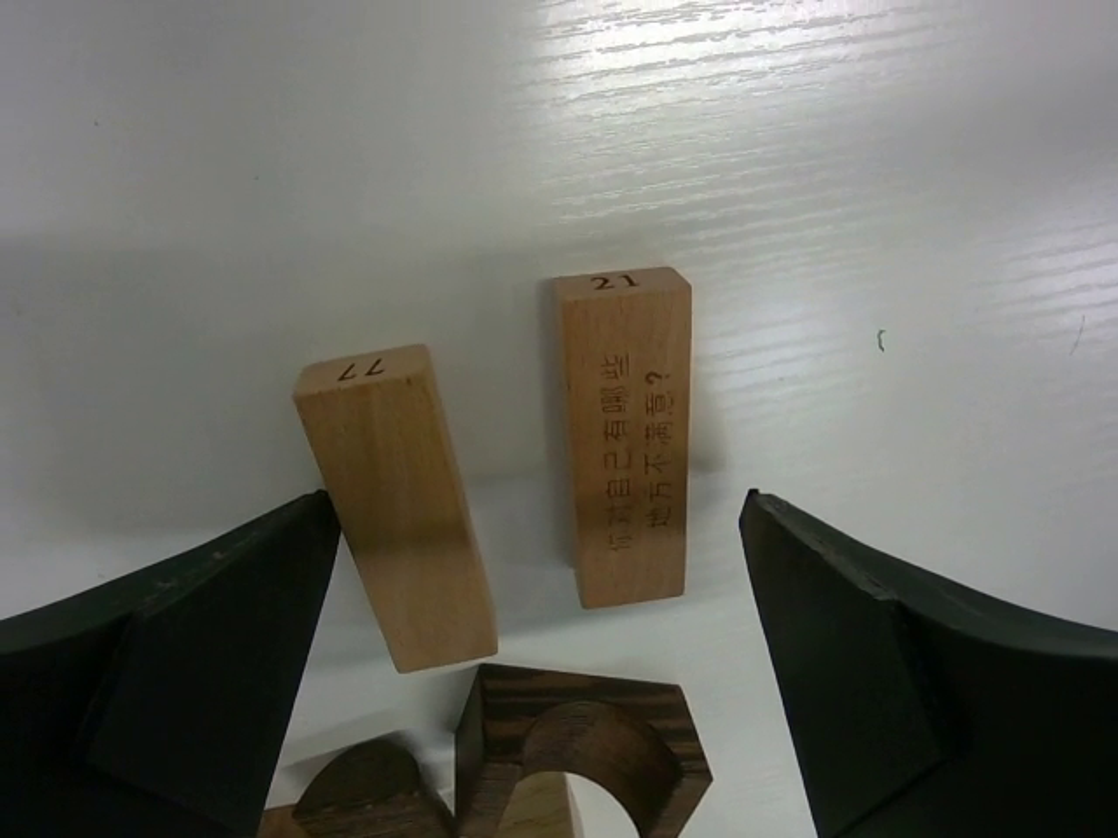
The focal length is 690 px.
Distance (the chunkier tan block seen at (622, 322), the dark brown curved block seen at (615, 732)) ... 0.117 m
object width the chunkier tan block seen at (622, 322) ... 0.024 m
measured depth of the chunkier tan block seen at (622, 322) ... 0.125 m
